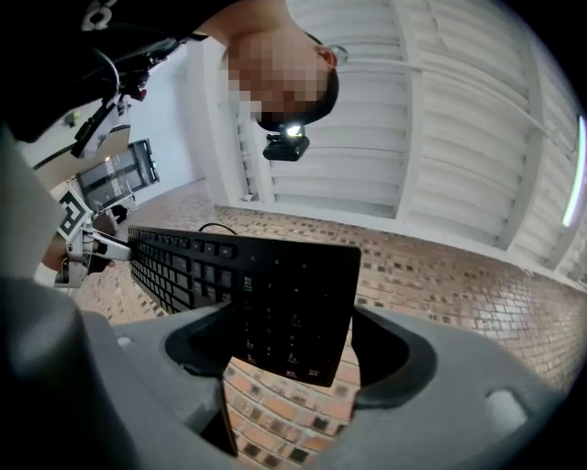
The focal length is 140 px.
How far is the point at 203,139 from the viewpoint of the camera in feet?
4.382

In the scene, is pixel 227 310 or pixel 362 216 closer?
pixel 227 310

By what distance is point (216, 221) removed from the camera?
1.339 m

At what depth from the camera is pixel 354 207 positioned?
4.847 feet

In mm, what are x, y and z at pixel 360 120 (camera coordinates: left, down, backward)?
(-615, -1069, -975)

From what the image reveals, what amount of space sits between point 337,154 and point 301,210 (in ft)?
2.269

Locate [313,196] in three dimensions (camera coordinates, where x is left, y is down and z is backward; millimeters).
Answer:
(-236, -490, -1633)

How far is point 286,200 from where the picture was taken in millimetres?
1828

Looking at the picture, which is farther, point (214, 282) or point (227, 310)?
point (214, 282)

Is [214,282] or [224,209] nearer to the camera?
[214,282]

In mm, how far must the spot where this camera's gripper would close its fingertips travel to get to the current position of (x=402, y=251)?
994

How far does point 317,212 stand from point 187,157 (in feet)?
16.684

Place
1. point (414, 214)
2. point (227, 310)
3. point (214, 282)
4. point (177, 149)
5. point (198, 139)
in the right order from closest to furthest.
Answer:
point (227, 310)
point (214, 282)
point (414, 214)
point (198, 139)
point (177, 149)

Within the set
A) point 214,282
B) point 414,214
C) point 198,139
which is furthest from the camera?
point 198,139

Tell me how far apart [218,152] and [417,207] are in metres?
2.323

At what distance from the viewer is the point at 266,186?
168.8 cm

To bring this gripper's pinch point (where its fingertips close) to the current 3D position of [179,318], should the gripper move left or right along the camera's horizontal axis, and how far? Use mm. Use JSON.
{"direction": "left", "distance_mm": 53}

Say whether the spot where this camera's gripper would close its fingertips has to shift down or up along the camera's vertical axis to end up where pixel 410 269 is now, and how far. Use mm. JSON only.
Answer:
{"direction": "down", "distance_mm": 134}

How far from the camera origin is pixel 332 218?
120.9 centimetres

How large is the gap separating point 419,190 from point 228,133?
89.76 inches

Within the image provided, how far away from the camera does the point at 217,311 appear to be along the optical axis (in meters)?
0.072

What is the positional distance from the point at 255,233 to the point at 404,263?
107.0cm

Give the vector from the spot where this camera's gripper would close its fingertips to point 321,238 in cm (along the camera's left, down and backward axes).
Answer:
(-20.5, -4.7, -87.1)

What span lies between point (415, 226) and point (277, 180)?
1.624m

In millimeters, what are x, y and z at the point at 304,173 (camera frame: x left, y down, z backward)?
(-130, -733, -1517)

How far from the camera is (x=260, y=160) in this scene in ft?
4.852

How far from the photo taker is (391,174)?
1.122 m
